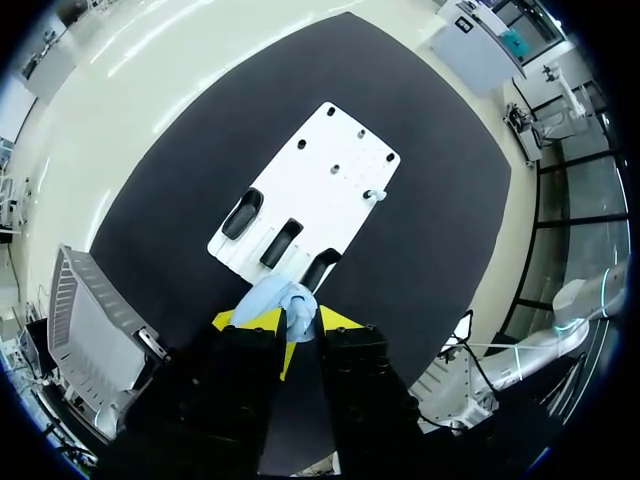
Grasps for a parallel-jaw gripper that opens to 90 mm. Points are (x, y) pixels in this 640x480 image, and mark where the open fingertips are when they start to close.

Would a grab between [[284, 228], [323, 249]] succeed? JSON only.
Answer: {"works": false, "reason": "blocked"}

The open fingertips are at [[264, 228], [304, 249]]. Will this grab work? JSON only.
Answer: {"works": true}

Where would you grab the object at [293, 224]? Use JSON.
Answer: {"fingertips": [[267, 234], [293, 253]]}

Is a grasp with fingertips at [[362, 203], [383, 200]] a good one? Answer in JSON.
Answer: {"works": true}

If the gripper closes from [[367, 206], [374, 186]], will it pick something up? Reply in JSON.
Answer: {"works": true}

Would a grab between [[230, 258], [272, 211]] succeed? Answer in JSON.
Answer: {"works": false, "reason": "slips"}

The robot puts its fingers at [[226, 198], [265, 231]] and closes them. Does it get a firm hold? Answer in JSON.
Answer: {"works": true}

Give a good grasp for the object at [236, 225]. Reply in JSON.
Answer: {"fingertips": [[230, 205], [258, 227]]}

